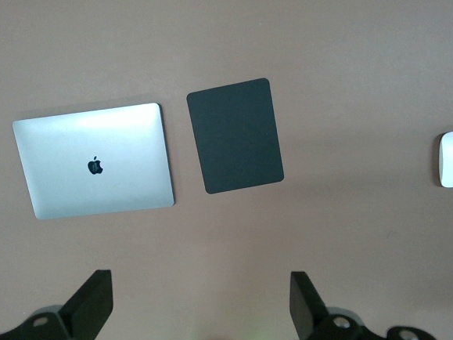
Assess: is the laptop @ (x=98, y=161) narrow enough for a finger spread of 28 centimeters? Yes.
The camera is staying still. Which way should the laptop move so it's centred from side to side in the photo? Right.
